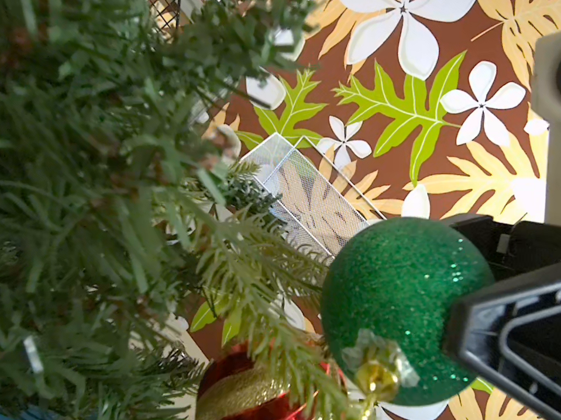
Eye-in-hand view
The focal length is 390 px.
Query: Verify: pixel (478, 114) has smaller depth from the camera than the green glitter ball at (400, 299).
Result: no
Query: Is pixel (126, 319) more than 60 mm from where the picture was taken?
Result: yes
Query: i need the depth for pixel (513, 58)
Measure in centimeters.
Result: 71 cm
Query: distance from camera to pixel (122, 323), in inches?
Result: 4 in
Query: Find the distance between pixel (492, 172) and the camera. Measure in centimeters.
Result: 70 cm
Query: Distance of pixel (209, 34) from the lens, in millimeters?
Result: 100 mm
